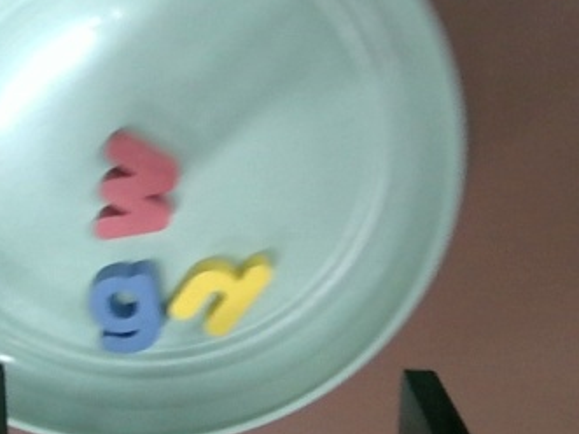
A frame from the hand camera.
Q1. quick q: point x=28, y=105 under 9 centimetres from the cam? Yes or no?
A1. No

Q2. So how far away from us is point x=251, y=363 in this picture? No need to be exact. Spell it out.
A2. Twenty-five centimetres

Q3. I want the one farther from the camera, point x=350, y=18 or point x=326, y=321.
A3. Point x=326, y=321

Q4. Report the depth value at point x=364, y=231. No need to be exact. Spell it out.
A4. Twenty-three centimetres

